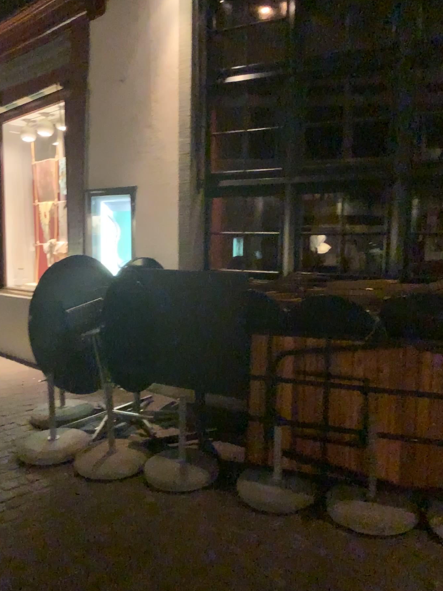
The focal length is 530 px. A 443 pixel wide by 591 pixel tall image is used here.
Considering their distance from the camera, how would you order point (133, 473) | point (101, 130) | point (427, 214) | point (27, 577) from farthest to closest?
1. point (101, 130)
2. point (427, 214)
3. point (133, 473)
4. point (27, 577)

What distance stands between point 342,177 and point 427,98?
2.47 ft

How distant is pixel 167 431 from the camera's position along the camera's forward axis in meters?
3.61

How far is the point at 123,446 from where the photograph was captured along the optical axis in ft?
10.9

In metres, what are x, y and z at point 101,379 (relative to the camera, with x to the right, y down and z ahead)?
(-0.85, 0.60, 3.70)

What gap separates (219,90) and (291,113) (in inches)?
25.8

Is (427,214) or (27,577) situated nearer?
(27,577)

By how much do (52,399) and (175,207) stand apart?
5.84 ft

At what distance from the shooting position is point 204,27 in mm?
4227

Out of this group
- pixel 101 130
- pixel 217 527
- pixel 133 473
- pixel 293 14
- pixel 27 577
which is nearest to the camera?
pixel 27 577

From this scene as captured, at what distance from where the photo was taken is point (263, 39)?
409 cm

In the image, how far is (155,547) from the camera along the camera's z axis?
243 centimetres

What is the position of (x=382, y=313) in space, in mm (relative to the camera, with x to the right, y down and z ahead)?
(879, 97, 2880)

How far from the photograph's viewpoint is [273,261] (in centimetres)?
425

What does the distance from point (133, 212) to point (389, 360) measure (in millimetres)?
2695

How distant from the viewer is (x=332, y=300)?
10.1ft

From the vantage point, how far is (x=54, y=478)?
307 centimetres

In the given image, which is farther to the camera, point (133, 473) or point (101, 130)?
point (101, 130)

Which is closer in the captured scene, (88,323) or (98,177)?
(88,323)

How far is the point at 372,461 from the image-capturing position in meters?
2.80

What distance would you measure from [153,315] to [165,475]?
107 centimetres

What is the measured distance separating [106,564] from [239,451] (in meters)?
1.19

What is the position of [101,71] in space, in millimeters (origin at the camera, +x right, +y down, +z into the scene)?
(-1102, -2053, 4803)
